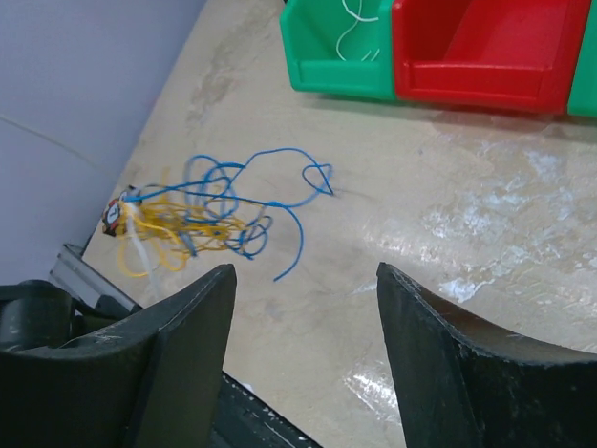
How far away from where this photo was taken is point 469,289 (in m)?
0.245

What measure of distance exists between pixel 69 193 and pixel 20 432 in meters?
0.667

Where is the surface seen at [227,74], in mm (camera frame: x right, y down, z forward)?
(-97, -205, 520)

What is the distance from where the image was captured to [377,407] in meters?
0.254

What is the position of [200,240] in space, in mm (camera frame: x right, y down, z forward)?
(-112, 19, 431)

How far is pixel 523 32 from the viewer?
0.281m

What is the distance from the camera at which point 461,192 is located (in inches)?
10.66

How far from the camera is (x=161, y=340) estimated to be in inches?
3.02

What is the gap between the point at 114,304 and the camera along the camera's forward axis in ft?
1.554

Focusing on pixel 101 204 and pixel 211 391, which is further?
pixel 101 204

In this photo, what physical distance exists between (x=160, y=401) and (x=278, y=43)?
1.565 ft

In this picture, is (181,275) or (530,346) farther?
(181,275)

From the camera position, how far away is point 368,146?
33.6 cm

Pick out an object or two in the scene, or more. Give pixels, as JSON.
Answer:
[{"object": "blue cable", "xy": [253, 184]}, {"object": "yellow cable", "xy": [177, 227]}]

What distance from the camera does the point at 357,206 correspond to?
320mm

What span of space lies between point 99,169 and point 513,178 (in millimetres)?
620

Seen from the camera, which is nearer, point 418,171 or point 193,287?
point 193,287

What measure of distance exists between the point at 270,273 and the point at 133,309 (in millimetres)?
211
